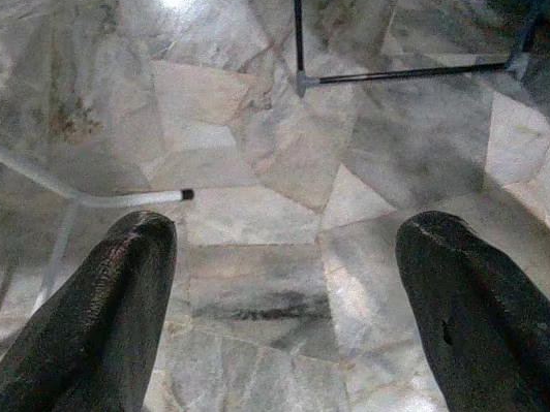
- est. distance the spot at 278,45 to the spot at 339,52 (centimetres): 16.5
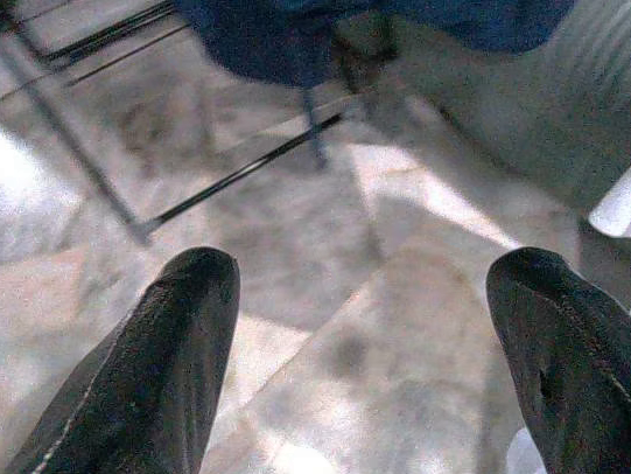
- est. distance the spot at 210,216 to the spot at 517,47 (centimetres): 64.8
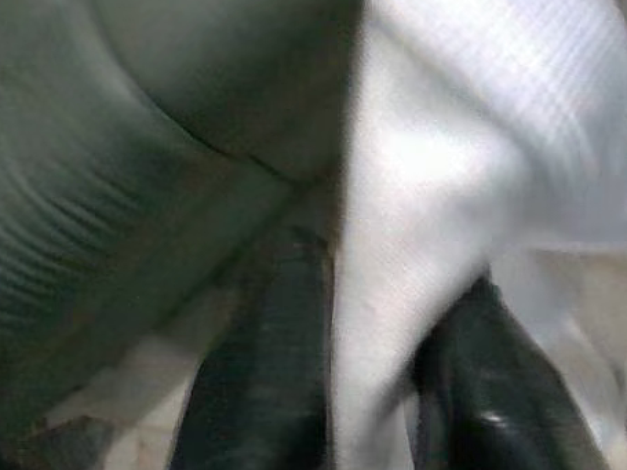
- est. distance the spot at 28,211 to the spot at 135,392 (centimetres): 45.6
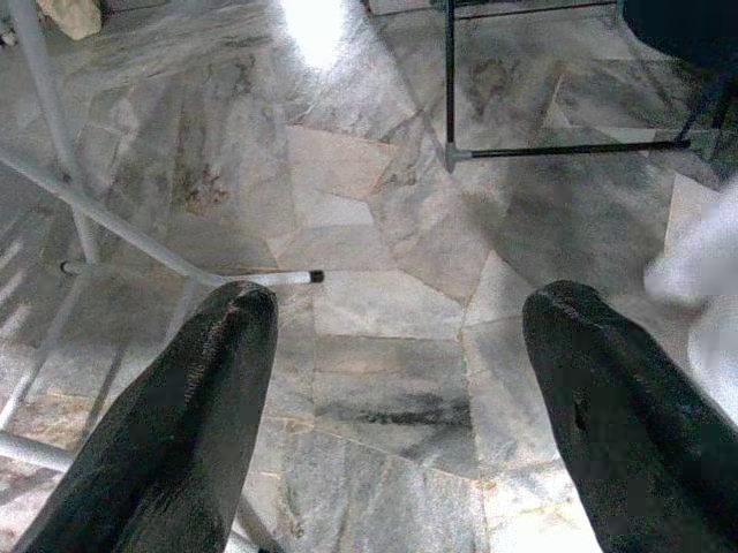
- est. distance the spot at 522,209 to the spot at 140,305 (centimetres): 76.1
